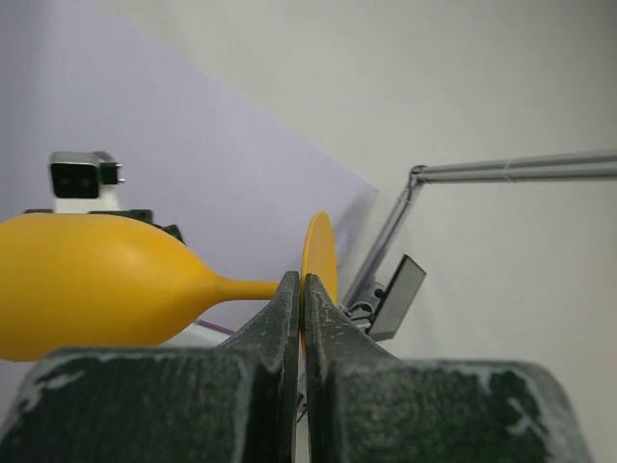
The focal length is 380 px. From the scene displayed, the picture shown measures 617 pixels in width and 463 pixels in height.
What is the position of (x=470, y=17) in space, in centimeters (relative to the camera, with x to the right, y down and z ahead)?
(45.6, -60.4, 104.2)

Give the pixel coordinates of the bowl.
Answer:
(87,289)

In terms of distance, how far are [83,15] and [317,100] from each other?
51.4cm

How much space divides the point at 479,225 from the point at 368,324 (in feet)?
1.795

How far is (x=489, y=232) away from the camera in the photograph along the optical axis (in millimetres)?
1124

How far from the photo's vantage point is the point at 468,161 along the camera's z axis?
108.1cm

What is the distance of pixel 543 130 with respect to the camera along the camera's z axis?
3.812ft

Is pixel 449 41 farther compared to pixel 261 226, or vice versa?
pixel 449 41

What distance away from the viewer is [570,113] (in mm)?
1192

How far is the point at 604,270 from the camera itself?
1.298 m

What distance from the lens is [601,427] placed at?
4.439 feet

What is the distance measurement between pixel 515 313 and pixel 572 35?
35.02 inches

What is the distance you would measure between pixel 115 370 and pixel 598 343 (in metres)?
1.694

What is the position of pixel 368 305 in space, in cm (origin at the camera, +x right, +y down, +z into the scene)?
(13.3, 15.5, 82.3)

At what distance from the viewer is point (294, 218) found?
917mm

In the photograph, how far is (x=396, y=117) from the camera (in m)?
0.992

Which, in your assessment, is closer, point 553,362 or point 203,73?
point 203,73

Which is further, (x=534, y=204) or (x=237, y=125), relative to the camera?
(x=534, y=204)
